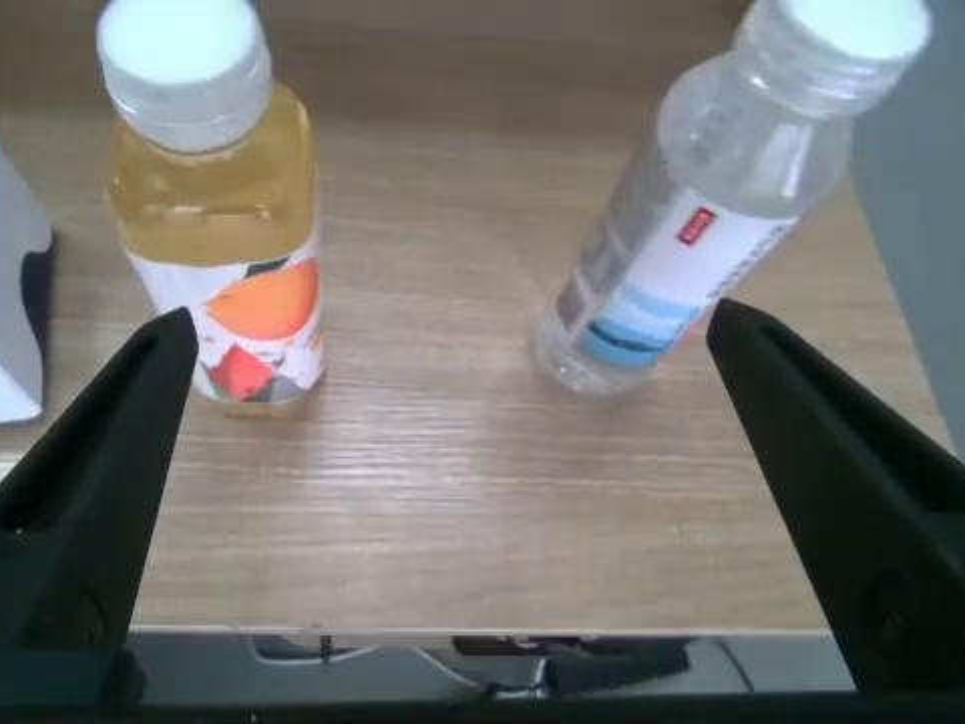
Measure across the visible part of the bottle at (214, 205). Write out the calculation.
True size ≈ 5.9 cm
Opposite edges: (114, 211), (317, 200)
Size in the image = √((317 − 114)² + (211 − 200)²) = 203 px
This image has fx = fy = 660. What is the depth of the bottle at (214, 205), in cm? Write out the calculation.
Depth = focal length × true size / size in the image = 660 × 5.9 / 203 = 19.2 cm
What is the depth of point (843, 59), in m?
0.158
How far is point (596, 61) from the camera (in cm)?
43.4
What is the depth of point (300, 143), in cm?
19.4
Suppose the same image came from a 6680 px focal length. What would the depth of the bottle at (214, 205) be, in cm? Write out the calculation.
Depth = focal length × true size / size in the image = 6680 × 5.9 / 203 = 194.1 cm
